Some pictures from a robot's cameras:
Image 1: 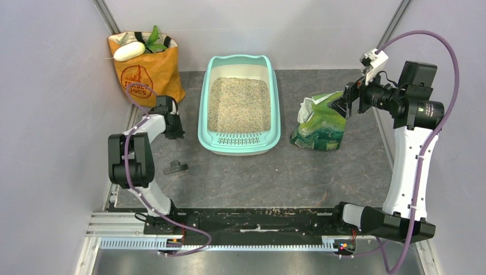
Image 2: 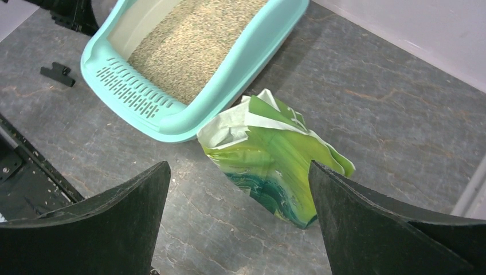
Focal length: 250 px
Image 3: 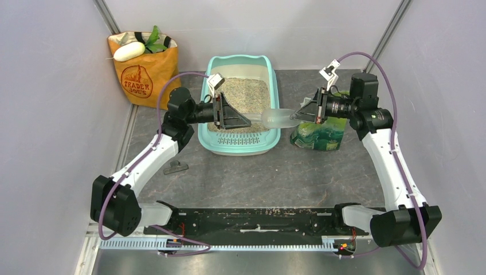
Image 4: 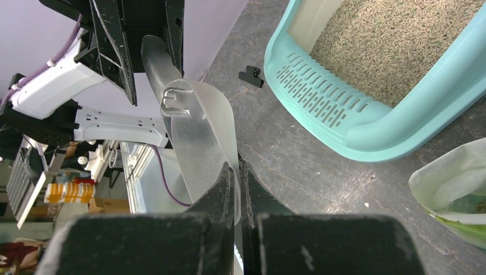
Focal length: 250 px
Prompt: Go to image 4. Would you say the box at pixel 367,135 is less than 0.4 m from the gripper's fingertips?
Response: yes

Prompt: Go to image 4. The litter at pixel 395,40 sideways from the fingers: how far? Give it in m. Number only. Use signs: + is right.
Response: 0.257

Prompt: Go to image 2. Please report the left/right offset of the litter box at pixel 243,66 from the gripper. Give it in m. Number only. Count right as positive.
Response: 0.008

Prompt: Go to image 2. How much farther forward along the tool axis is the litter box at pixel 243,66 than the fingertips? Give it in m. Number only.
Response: 0.306

